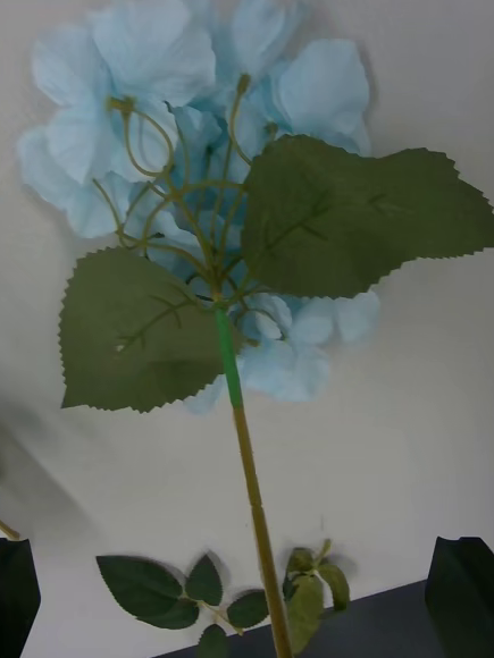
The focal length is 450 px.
Please tell me the depth of the surface at 56,284 as seen from the camera. Measure in cm. Answer in JSON.
Answer: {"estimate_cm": 24.4}
Taking depth into account, what's the distance between the surface at 281,334 and the surface at 95,454? Measure in cm. Answer in JSON.
Answer: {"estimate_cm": 16.3}
For the surface at 31,472 and the surface at 56,604, which is farther from the camera? Answer in JSON.
Answer: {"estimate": "surface at 56,604"}
Does the surface at 459,293 appear closer to the camera than the surface at 95,454 in this picture? Answer in JSON.
Answer: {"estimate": true}
Is the surface at 479,64 more than 40 centimetres from where the picture was taken? Answer in JSON.
Answer: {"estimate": false}
